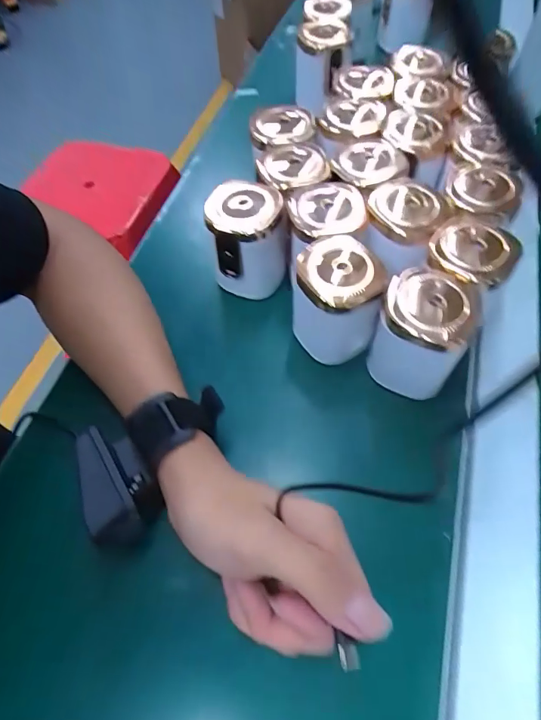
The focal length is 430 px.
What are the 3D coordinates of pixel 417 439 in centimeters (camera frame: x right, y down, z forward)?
(11.2, 6.1, 32.9)

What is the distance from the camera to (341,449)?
355 mm

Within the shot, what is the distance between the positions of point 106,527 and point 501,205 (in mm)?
334

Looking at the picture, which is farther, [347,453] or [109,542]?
[347,453]

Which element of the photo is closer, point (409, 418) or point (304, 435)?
point (409, 418)

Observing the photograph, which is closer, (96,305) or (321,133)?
(96,305)

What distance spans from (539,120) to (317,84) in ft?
0.922

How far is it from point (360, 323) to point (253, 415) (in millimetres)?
128

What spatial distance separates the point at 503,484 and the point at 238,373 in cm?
21.3

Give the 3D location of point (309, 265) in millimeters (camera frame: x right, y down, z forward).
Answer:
(26, -64, 290)

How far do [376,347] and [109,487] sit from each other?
0.648 feet

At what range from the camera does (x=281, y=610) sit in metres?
0.194

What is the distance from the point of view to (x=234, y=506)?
0.206m

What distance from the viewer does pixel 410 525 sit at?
1.141 ft

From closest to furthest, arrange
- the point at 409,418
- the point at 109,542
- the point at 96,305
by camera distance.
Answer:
the point at 109,542
the point at 96,305
the point at 409,418

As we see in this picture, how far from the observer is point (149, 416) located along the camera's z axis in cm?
25.2

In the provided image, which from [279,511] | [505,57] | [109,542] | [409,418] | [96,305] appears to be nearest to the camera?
[279,511]

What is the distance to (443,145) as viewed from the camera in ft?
1.166

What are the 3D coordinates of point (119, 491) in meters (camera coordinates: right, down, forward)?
(-0.085, 0.074, 0.241)

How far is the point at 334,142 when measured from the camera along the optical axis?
0.369 m

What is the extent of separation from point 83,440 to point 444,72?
0.437 meters

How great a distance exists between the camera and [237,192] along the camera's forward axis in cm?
32.8

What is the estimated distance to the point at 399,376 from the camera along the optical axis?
31.1 cm
